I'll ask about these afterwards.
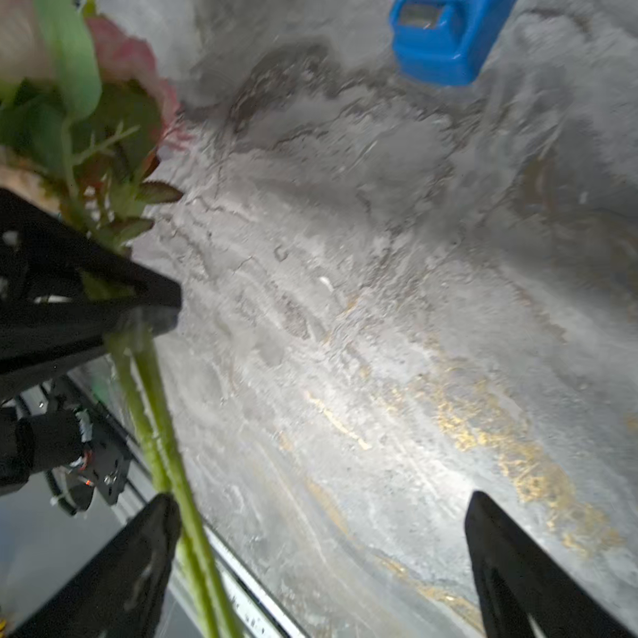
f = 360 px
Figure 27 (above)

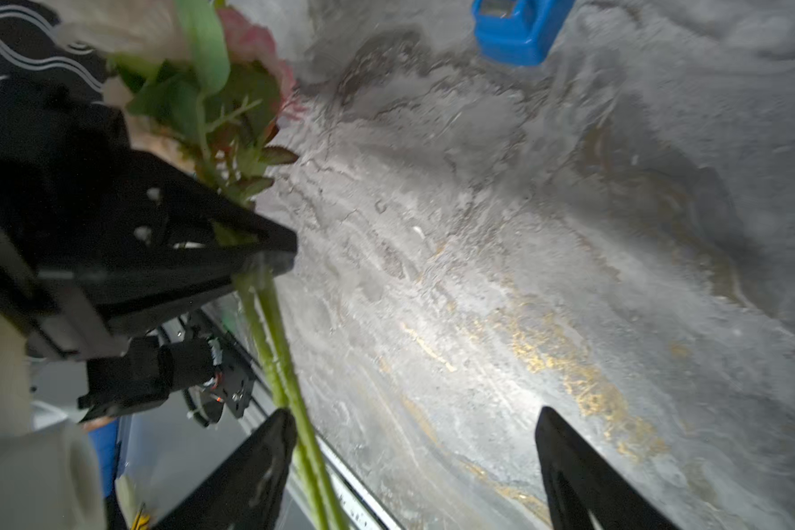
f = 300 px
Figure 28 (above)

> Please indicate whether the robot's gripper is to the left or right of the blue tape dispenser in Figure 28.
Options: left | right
left
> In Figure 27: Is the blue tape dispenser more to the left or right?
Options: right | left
right
